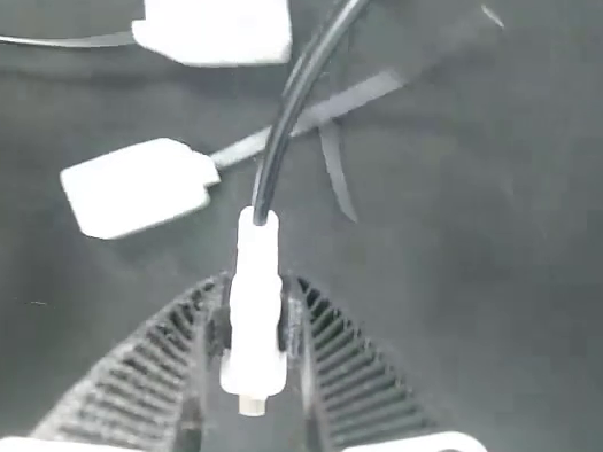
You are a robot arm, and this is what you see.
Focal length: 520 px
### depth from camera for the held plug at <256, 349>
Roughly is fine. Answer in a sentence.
The distance between the lens and the held plug at <256, 349> is 12 cm.

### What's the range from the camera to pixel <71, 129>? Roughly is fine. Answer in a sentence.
Pixel <71, 129> sits 23 cm from the camera.

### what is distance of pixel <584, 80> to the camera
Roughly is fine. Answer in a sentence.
The camera is separated from pixel <584, 80> by 23 cm.

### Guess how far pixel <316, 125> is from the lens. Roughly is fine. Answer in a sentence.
In camera coordinates, pixel <316, 125> has a depth of 23 cm.

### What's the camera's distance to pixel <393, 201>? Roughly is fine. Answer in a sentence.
The estimated depth of pixel <393, 201> from the camera is 24 cm.

